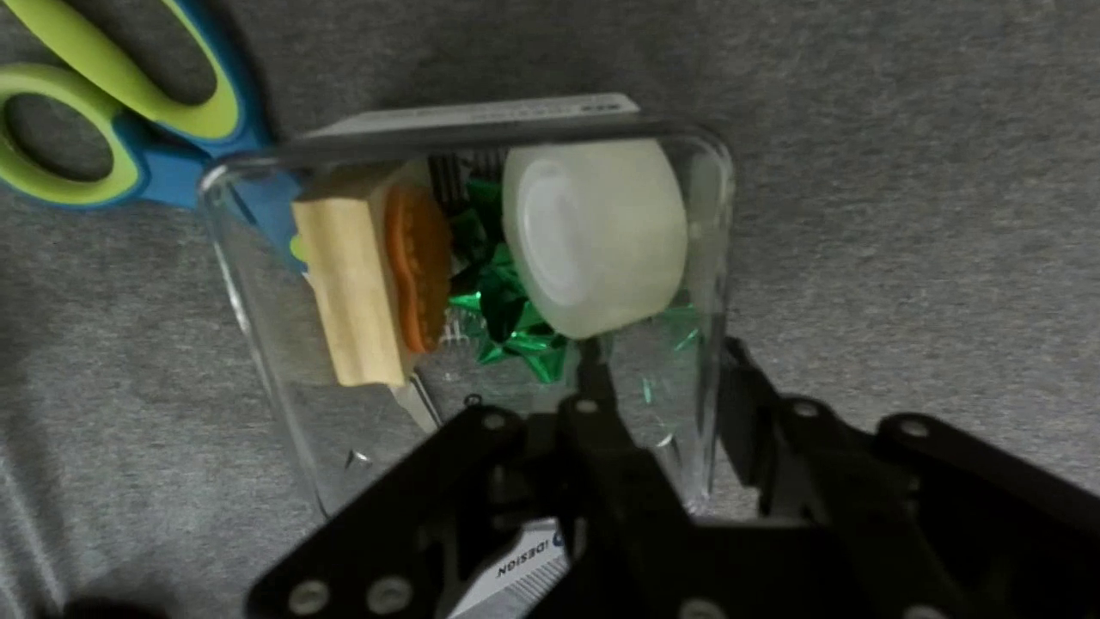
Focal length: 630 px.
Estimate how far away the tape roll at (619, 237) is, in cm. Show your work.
Actual span ≈ 4.5 cm
Edge pixels: (589, 143), (602, 332)
Apparent span = √((602 - 589)² + (332 - 143)²) = 189 px
Depth = focal length · actual span / apparent span = 630 · 4.5 / 189 = 15.0 cm
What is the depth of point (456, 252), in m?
0.20
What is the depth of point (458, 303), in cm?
20.7
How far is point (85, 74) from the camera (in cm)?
16.6
